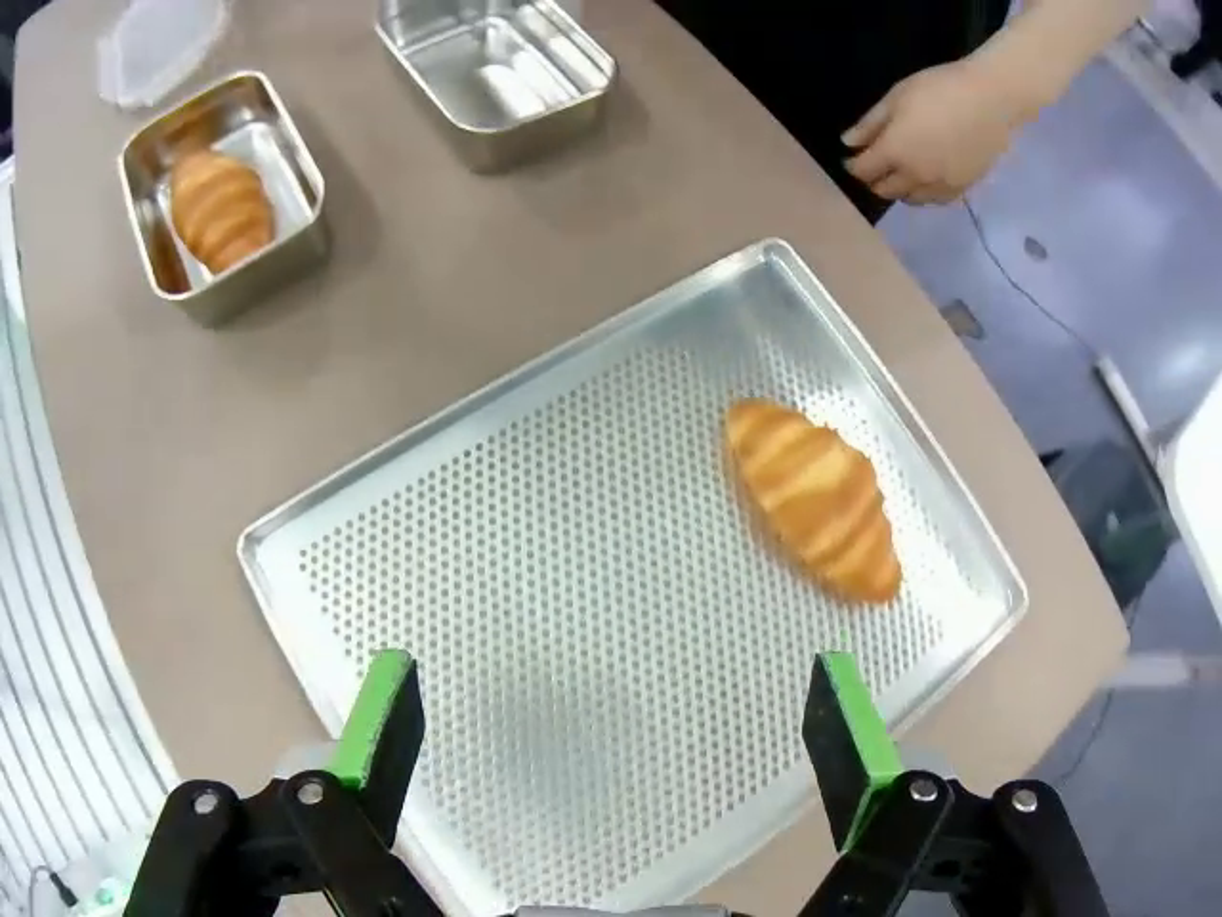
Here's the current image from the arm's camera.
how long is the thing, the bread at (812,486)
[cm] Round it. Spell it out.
Fourteen centimetres
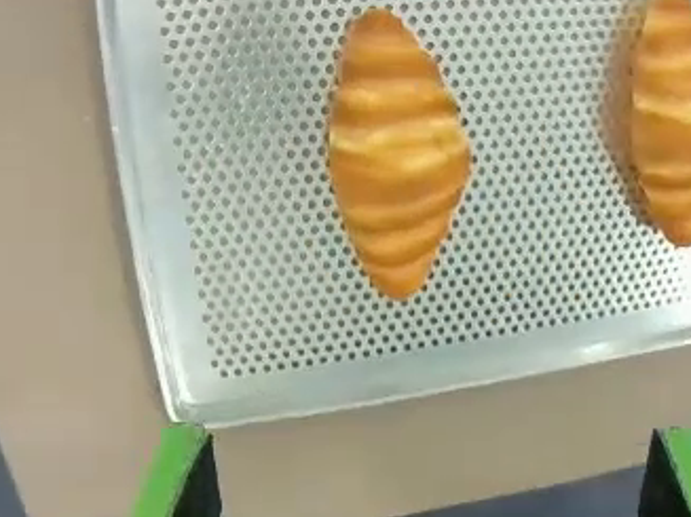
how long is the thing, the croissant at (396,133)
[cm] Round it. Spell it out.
Fourteen centimetres
